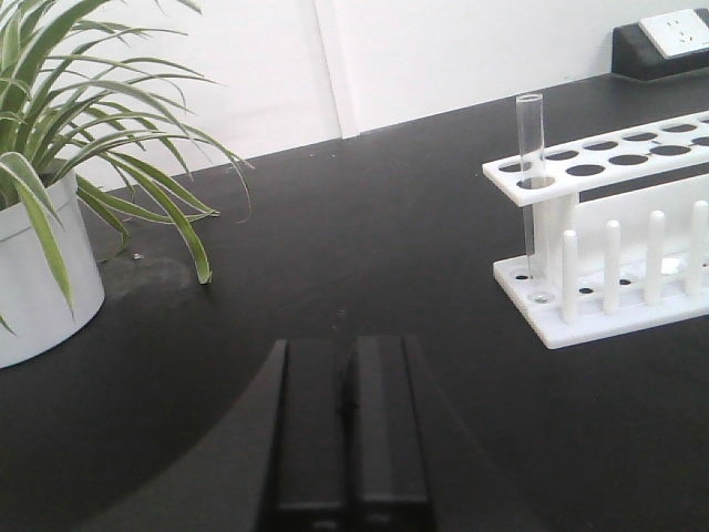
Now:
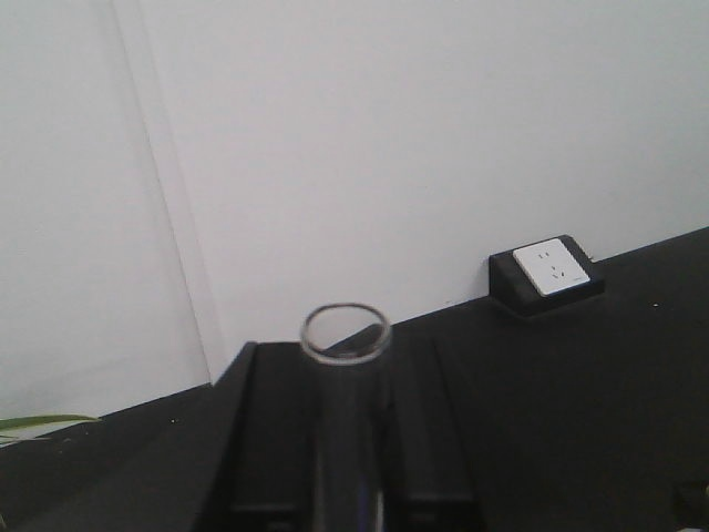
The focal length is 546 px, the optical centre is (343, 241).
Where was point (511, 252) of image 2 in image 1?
[637, 23]
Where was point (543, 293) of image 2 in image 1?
[667, 55]
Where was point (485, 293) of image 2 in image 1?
[606, 69]
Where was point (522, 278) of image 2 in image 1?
[646, 44]
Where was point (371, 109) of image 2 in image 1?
out of view
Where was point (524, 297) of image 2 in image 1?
[646, 60]
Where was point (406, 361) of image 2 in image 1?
on the gripper
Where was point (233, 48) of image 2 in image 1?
out of view
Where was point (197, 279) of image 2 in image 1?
[330, 35]
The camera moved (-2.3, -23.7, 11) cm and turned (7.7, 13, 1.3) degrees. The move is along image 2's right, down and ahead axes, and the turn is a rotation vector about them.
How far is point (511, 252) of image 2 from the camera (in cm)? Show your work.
Match in image 1: (637, 23)
Lens distortion: small
Corrected for the turn = (637, 23) rotated by (-7.7, -13, -1.3) degrees = (480, 114)
Disparity in y = 114 - 252 = -138 px
Pixels from centre = 114 - 241 = -127 px
Depth = (focal length * move down - pixels from centre * move ahead) / disparity = (546 * (-23.7) - (-127) * 11) / (-138) = (-12940.2 - (-1397)) / (-138) = -11543.2 / (-138) = 83.6 cm
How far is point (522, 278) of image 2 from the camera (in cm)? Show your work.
Match in image 1: (646, 44)
Lens distortion: small
Corrected for the turn = (646, 44) rotated by (-7.7, -13, -1.3) degrees = (489, 132)
Disparity in y = 132 - 278 = -146 px
Pixels from centre = 132 - 241 = -109 px
Depth = (focal length * move down - pixels from centre * move ahead) / disparity = (546 * (-23.7) - (-109) * 11) / (-146) = (-12940.2 - (-1199)) / (-146) = -11741.2 / (-146) = 80.4 cm
